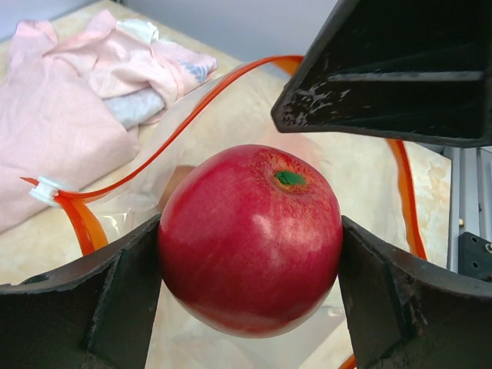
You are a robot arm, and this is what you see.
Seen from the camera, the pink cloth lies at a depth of 11.9 inches.
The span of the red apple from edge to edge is 2.7 inches.
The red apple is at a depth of 3.8 inches.
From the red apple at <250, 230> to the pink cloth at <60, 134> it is 11.4 inches.
